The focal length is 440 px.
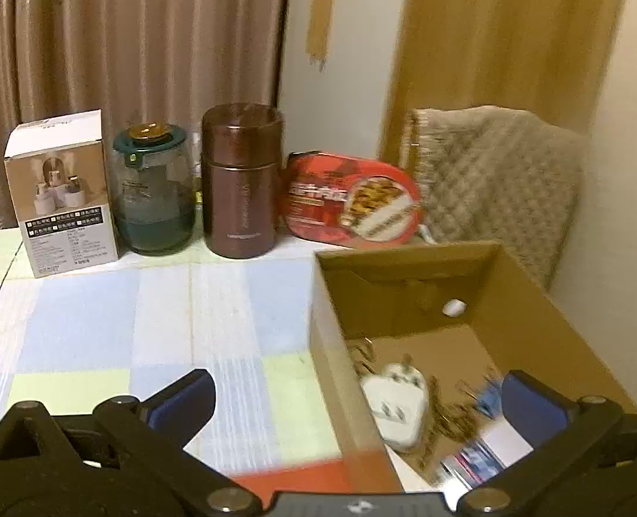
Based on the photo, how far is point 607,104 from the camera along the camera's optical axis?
29.44 inches

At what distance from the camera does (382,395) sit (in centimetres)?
37.8

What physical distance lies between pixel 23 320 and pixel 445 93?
0.71 m

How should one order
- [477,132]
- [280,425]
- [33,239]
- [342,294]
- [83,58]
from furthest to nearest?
[83,58], [477,132], [33,239], [342,294], [280,425]

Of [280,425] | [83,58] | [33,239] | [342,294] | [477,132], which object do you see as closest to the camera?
[280,425]

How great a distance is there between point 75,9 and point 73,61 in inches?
6.63

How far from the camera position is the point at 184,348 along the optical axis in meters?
0.47

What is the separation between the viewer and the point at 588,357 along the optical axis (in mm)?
327

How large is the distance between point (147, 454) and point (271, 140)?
500mm

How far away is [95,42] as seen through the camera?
1143 millimetres

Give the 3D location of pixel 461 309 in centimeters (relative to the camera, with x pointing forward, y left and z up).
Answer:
(51.1, -17.3, -6.2)

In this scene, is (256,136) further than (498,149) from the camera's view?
No

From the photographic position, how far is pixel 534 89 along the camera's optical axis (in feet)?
2.36

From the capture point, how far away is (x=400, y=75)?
0.64 m

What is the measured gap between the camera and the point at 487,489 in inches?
2.32

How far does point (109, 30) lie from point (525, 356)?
141.0 centimetres

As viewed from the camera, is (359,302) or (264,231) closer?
(359,302)

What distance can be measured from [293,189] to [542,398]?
55.2cm

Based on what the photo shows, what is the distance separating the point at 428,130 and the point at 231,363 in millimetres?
452

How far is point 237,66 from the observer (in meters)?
1.36

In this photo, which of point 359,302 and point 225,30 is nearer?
point 359,302

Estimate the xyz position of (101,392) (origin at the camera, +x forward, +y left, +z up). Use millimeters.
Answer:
(402, 228, -136)

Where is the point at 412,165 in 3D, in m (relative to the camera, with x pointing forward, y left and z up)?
(0.691, -0.151, 0.151)
